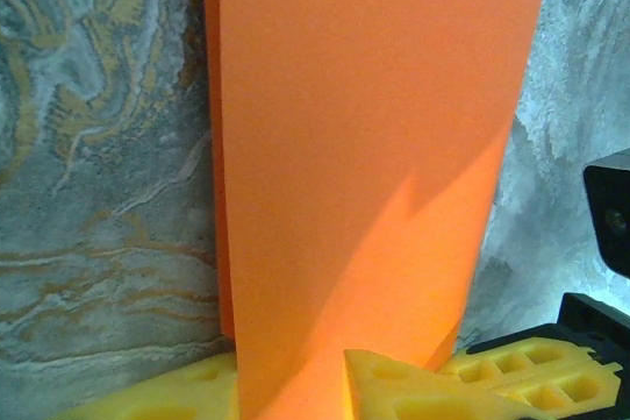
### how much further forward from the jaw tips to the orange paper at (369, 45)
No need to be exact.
Roughly 0.02 meters.

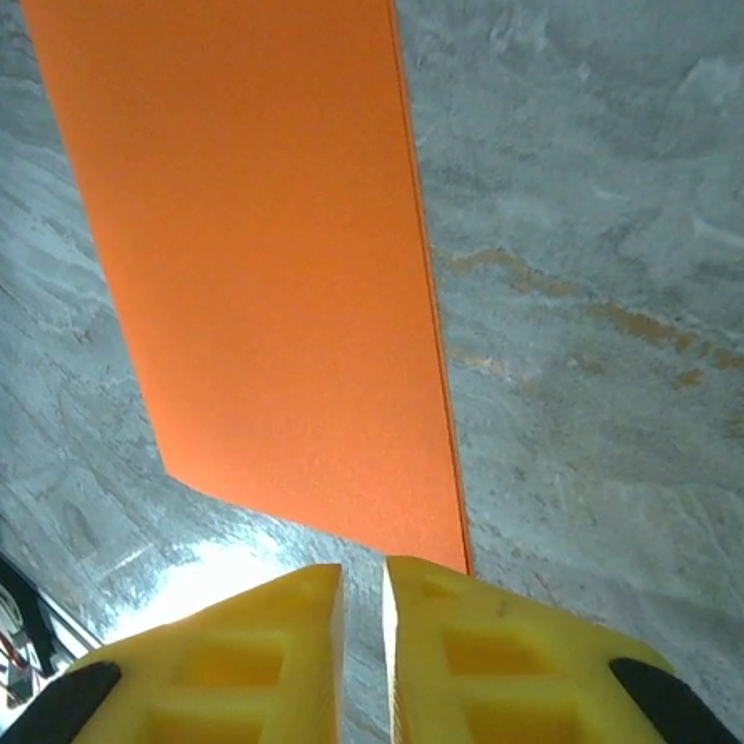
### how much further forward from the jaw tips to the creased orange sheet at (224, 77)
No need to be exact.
Roughly 0.05 meters.

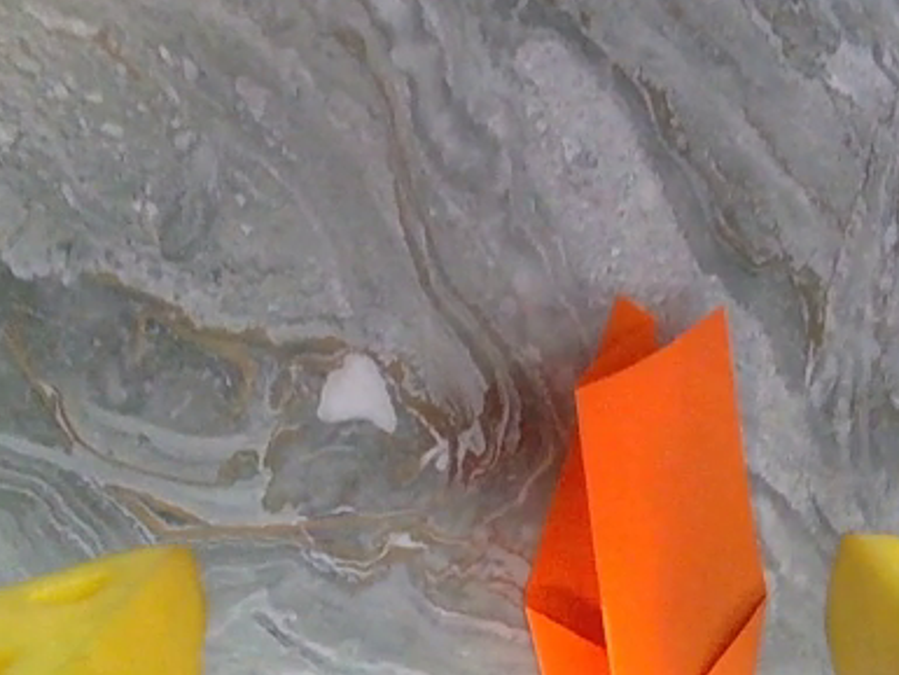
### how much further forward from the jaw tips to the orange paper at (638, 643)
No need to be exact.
Roughly 0.10 meters.

